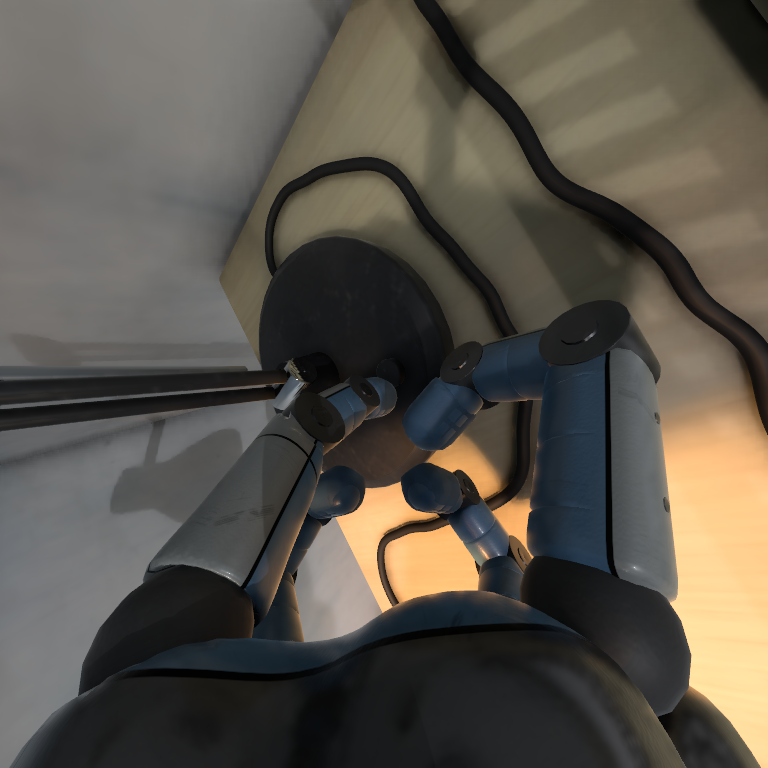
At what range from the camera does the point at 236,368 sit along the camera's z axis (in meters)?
0.152

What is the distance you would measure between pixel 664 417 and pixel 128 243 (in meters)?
0.337

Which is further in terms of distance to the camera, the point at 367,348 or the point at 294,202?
the point at 294,202

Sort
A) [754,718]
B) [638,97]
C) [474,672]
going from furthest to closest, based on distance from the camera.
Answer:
[754,718], [638,97], [474,672]

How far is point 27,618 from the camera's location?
395 millimetres

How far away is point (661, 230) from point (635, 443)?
0.103 m

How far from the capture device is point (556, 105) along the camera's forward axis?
11.0 centimetres

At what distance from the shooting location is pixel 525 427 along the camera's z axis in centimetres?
13.9

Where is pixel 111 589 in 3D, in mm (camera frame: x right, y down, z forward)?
(-427, 322, 455)

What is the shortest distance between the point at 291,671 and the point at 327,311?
6.50 inches

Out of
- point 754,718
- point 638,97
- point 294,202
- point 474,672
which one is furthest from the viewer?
point 294,202

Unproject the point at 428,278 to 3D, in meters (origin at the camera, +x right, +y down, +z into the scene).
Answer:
(0.024, -0.057, 0.156)

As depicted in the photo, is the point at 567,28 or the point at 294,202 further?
the point at 294,202

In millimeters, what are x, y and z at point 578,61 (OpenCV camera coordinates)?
(70, -115, 104)

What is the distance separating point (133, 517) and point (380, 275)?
2.066ft

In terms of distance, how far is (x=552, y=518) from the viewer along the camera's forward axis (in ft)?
0.146

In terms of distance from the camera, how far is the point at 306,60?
16.7 centimetres

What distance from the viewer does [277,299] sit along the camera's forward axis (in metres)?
0.205

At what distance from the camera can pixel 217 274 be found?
0.949 feet

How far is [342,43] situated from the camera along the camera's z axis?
0.502ft

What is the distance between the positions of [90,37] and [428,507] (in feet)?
0.787

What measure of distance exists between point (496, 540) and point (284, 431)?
97 millimetres

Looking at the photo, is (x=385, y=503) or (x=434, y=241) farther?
(x=385, y=503)
